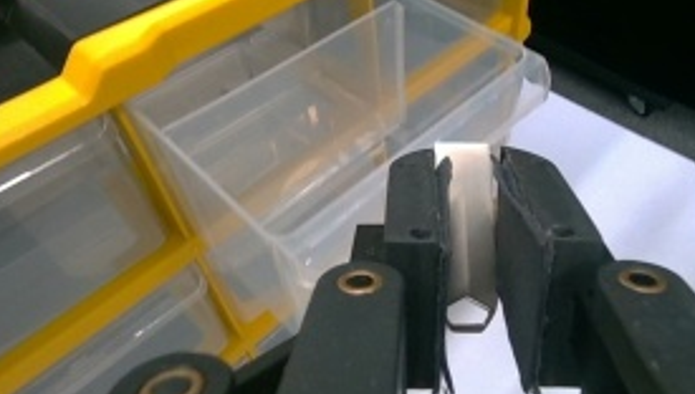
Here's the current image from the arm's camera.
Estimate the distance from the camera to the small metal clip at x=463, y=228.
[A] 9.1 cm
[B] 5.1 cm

[A]

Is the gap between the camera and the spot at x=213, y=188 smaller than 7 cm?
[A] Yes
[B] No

[B]

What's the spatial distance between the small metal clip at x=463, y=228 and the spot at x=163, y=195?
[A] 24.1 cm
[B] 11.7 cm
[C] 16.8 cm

[C]

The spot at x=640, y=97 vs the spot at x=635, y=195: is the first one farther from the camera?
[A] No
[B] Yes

[B]

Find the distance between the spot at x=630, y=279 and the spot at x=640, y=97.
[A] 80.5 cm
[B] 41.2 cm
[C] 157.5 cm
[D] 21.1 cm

[C]

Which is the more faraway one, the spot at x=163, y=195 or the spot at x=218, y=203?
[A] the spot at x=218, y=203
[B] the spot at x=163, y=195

[B]

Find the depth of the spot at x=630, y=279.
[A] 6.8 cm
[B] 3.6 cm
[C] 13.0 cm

[A]

